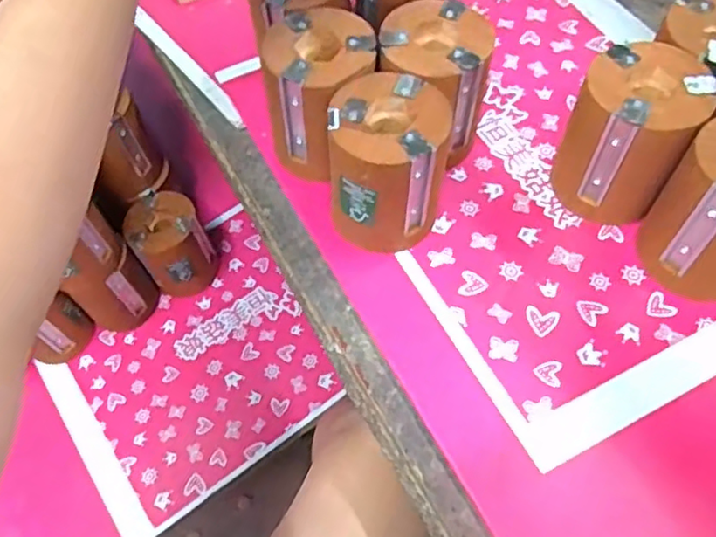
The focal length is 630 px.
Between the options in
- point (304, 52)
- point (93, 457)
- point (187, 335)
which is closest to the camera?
point (304, 52)

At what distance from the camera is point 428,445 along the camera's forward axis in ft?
1.284

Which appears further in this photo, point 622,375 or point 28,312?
point 622,375

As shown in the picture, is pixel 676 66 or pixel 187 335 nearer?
pixel 676 66

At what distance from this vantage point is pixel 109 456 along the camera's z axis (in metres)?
0.628

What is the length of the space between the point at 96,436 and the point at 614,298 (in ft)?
1.692

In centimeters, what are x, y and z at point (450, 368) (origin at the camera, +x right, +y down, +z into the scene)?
(6.0, 6.6, 41.4)

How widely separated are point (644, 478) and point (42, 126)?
372mm

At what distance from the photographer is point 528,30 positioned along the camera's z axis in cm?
58.1

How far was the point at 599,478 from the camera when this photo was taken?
0.376 m

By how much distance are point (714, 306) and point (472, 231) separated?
0.168 metres

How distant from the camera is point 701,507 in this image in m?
0.368

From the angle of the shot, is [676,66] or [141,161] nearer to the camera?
[676,66]

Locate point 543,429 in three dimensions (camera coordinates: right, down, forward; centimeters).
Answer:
(11.4, 10.0, 39.1)

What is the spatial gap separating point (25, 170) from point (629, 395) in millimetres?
363

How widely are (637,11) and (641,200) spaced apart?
249 millimetres

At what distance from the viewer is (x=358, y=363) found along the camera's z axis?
420mm

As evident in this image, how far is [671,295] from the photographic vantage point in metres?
0.440

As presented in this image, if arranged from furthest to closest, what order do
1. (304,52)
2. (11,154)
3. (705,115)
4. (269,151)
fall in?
(269,151) > (304,52) > (705,115) > (11,154)

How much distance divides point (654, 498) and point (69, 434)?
546 mm

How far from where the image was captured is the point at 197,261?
0.712 m

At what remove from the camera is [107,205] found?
2.150ft

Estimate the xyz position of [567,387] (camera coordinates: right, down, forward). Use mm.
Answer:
(133, 76, 405)
